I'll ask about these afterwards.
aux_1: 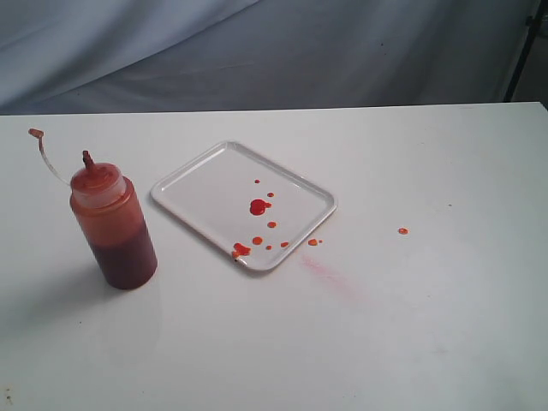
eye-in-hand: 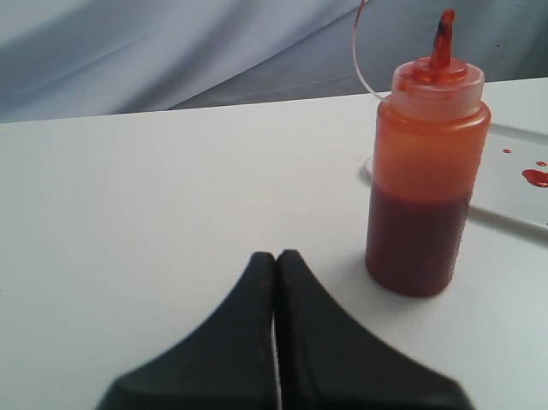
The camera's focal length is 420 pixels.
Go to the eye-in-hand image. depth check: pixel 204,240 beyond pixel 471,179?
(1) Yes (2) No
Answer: 1
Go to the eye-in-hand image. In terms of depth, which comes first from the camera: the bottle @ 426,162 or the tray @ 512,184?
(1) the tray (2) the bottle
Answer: 2
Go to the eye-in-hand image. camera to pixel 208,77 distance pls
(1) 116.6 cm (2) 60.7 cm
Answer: 1
